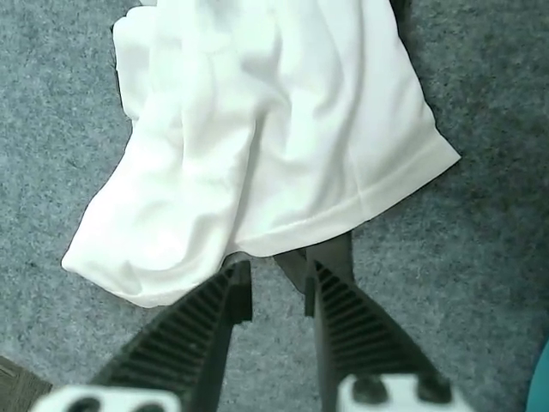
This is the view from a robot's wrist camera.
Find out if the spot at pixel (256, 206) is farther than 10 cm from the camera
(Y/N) Y.
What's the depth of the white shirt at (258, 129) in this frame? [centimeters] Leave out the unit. 20.3
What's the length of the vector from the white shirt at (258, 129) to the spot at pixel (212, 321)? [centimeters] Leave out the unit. 12.6
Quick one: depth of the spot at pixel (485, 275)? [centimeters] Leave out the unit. 23.0
